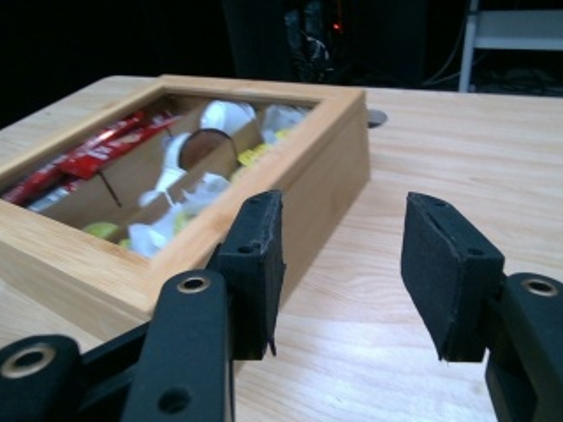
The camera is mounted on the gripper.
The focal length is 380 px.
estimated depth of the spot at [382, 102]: 0.460 m
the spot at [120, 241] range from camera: 0.238 m
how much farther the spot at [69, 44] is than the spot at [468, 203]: 0.857 m
